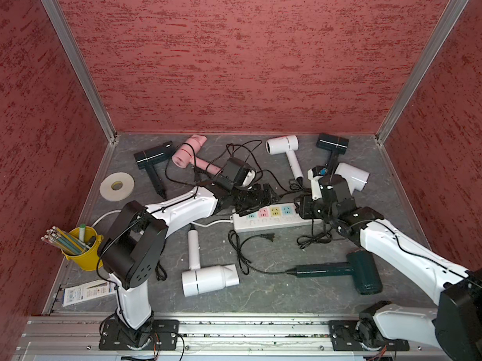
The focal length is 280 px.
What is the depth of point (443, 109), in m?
0.917
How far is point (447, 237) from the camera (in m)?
0.886
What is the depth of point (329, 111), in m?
1.165
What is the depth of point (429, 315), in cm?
51.7
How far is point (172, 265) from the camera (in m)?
0.876
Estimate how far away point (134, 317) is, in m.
0.607
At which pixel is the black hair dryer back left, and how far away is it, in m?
(147, 159), 1.074 m
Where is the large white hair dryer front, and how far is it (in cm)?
(199, 279), 77.8 cm
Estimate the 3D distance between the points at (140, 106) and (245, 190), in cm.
62.7
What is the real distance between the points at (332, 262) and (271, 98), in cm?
62.8
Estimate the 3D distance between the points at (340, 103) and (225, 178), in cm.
66.6
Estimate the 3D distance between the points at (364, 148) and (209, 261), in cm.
78.7
